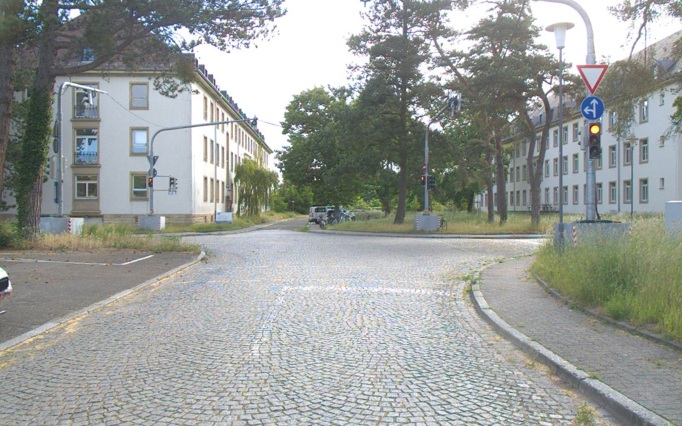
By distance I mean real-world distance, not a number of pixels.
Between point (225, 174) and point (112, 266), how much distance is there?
47915mm

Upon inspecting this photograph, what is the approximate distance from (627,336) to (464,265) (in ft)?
33.1

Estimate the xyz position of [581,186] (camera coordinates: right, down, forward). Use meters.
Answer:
(27.54, -2.90, 67.06)

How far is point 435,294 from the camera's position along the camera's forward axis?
36.1 ft

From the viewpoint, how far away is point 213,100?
5647 cm

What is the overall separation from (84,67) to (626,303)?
19031 millimetres

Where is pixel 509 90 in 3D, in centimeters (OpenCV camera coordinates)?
(951, -659, 3306)

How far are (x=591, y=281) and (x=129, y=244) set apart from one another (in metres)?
15.6

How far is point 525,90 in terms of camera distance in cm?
3308

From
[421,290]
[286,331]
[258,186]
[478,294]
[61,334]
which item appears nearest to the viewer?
[286,331]

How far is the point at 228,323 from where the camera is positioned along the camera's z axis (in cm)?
790

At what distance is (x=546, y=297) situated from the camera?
32.6 ft

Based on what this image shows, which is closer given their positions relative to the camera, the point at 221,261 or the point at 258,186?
the point at 221,261

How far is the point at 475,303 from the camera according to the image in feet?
33.1

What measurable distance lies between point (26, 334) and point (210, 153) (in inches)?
1904

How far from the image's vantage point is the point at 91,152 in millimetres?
51460

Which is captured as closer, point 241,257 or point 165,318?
point 165,318

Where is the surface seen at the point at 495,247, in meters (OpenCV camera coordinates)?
(6.45, 1.37, 24.40)

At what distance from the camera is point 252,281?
12.6 metres

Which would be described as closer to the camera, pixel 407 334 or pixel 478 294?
pixel 407 334

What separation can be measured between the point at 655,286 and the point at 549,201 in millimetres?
72812

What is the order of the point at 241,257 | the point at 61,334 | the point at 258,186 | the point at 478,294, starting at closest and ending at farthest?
1. the point at 61,334
2. the point at 478,294
3. the point at 241,257
4. the point at 258,186

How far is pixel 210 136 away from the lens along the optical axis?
180ft
